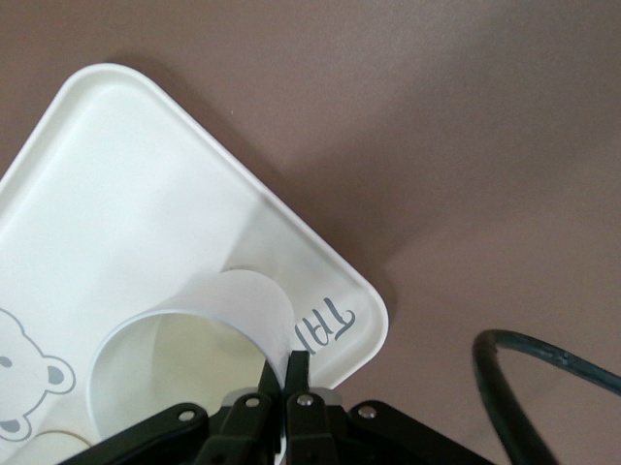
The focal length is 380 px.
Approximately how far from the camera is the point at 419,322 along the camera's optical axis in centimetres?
22.6

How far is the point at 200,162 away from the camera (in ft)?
0.664

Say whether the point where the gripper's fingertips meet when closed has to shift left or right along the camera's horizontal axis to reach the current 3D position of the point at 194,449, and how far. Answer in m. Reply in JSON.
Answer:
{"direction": "left", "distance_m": 0.023}

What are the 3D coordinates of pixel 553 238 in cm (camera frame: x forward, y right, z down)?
(20.6, 13.3, 0.3)

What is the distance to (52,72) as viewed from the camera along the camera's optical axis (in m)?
0.198

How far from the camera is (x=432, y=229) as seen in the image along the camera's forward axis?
0.686 ft

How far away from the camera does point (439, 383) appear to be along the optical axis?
238 millimetres

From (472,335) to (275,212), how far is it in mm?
140

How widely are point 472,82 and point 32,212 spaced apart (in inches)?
9.97

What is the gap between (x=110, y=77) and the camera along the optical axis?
0.189 meters

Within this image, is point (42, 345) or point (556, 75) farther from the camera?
point (42, 345)

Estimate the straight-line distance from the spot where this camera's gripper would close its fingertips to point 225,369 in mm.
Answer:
49

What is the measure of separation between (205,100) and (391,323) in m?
0.166

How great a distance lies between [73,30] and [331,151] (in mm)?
147

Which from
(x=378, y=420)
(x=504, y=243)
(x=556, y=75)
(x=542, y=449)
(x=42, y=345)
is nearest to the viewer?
(x=542, y=449)

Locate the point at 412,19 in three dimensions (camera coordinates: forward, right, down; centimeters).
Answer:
(17.9, 4.8, -10.3)

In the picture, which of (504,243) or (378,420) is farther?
(504,243)

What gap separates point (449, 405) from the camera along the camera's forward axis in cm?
24.3

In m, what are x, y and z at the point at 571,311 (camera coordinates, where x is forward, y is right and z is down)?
(0.218, 0.151, 0.045)

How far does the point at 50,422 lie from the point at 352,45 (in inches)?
12.52

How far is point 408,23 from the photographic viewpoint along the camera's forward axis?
0.591 ft

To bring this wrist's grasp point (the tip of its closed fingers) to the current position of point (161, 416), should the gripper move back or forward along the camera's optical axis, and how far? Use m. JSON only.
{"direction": "back", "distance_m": 0.055}

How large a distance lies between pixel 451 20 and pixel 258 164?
11.9 cm

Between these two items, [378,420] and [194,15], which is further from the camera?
[194,15]

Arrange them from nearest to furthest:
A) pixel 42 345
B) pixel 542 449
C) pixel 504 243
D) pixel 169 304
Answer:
pixel 542 449
pixel 169 304
pixel 504 243
pixel 42 345

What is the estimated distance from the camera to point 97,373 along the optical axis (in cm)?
12.8

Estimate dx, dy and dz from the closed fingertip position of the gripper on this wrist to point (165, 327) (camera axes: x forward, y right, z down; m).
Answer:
(0.007, -0.057, -0.017)
